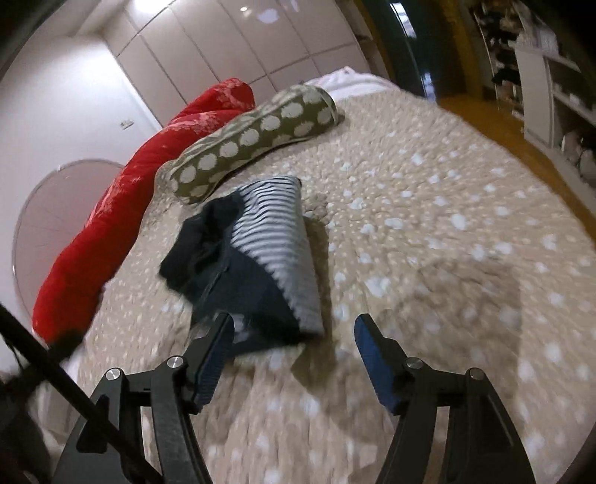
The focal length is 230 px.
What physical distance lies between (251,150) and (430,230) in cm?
38.2

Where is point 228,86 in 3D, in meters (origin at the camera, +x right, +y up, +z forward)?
(-0.379, 0.983, 1.022)

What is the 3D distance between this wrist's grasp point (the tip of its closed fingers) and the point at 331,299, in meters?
0.05

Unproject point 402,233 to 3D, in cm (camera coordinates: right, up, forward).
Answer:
(9.2, 2.0, 17.9)

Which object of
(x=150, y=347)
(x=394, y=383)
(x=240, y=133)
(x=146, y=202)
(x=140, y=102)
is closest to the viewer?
(x=394, y=383)

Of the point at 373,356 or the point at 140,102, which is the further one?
the point at 140,102

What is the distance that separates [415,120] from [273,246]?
311 mm

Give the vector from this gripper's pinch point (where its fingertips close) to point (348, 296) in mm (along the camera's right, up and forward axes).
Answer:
(40, 6, 38)

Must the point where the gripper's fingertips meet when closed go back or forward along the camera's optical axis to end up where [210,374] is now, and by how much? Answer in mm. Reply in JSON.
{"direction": "back", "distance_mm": 53}

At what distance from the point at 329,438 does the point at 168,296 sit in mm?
273

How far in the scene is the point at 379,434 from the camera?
0.10m

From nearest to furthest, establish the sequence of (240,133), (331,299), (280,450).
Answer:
(280,450) < (331,299) < (240,133)

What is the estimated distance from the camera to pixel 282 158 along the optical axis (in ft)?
1.34

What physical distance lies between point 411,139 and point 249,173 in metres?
0.31

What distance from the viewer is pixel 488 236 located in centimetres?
13.6

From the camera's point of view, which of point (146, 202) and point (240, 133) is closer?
point (240, 133)

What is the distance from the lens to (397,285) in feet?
0.51

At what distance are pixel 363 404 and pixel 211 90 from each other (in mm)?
1456

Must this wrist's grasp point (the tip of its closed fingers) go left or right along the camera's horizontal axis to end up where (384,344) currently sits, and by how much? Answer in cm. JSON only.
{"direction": "right", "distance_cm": 3.6}

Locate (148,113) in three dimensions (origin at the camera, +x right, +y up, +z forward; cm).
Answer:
(-158.4, 155.7, 175.4)

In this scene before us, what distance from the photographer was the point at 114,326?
1.070ft

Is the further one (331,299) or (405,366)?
(331,299)

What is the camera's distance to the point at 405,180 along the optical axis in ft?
0.69

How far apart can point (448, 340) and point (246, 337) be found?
0.14 m

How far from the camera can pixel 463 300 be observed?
0.12 m

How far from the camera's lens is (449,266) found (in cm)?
14.1

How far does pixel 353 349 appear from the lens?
14.1 cm
